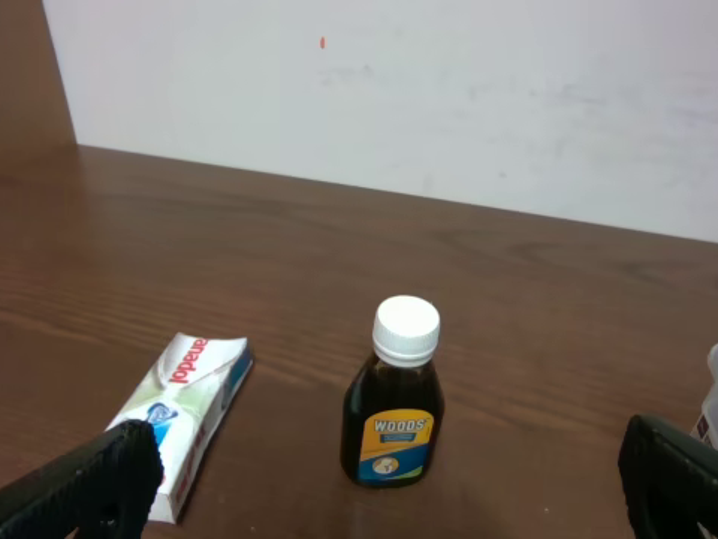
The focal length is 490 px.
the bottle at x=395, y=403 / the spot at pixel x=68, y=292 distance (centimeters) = 30.8
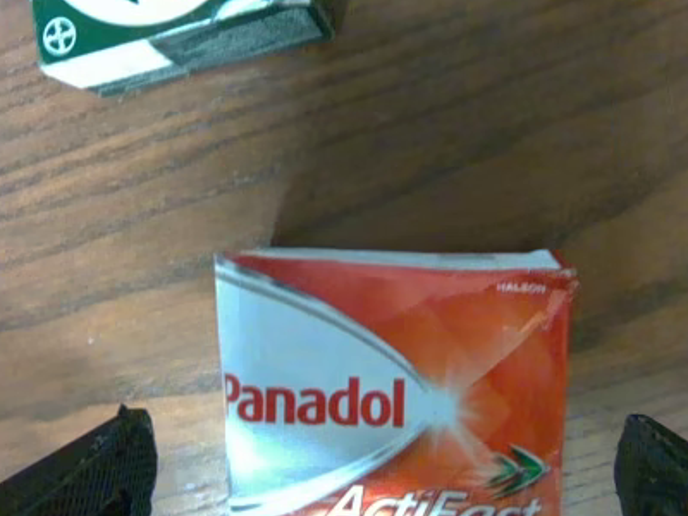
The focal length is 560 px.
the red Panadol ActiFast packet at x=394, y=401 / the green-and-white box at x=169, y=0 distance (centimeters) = 9.4
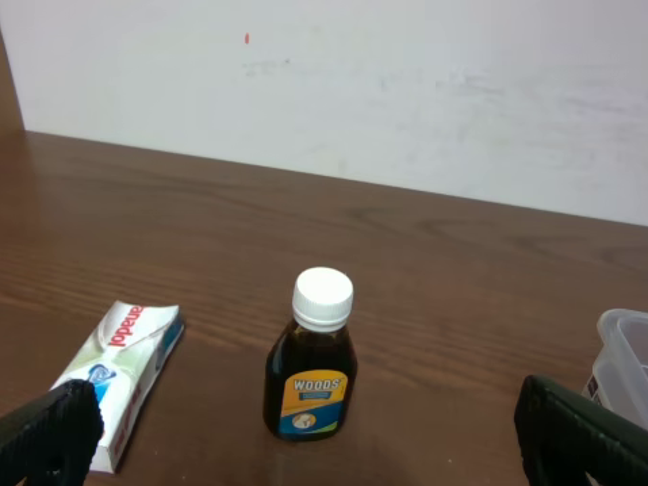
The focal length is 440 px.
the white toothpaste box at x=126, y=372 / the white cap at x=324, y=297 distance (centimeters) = 13.5
